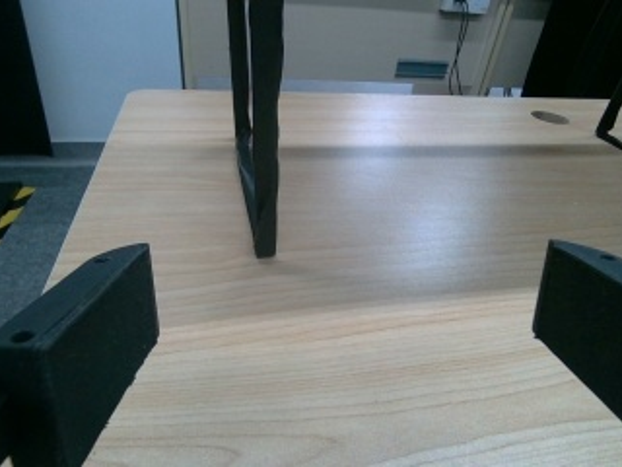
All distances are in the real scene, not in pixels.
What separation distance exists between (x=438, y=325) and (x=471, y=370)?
28 mm

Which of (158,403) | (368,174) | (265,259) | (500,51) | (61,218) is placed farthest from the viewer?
(500,51)

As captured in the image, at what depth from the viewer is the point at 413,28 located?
1543 mm

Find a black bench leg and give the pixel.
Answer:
[261,127]

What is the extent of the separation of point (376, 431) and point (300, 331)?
6.1cm

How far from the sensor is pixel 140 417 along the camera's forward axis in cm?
17.0

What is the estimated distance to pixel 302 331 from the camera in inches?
8.43

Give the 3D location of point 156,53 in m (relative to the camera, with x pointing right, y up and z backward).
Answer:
(-0.511, 0.594, -1.377)

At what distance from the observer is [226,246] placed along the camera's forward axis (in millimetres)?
268

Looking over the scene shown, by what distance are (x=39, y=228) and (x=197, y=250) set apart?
3.899 ft

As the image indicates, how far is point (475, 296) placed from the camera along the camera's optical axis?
0.248 metres

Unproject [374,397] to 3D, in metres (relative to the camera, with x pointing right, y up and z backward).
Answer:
(0.028, -0.072, -0.186)

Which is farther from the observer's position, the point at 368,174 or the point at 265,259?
the point at 368,174

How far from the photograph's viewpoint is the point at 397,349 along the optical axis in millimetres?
210

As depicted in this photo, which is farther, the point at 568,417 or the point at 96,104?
the point at 96,104

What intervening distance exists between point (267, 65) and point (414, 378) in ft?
0.548

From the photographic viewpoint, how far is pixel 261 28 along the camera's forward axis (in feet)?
0.654

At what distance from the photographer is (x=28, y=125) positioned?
1.364m
